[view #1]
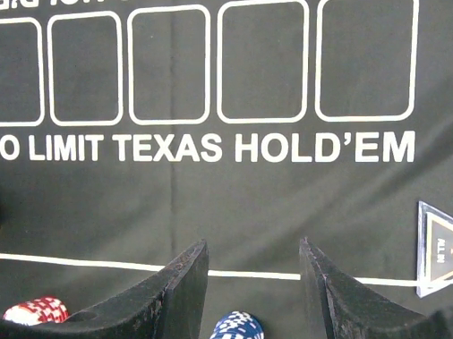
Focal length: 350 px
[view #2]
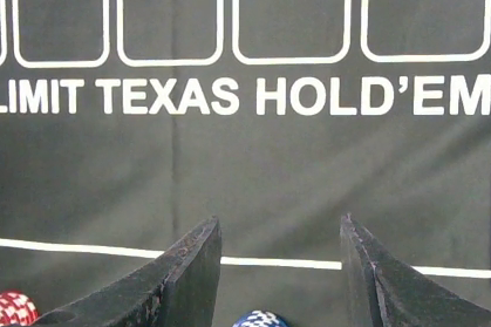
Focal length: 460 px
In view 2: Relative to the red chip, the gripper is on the right.
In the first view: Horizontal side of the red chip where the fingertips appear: right
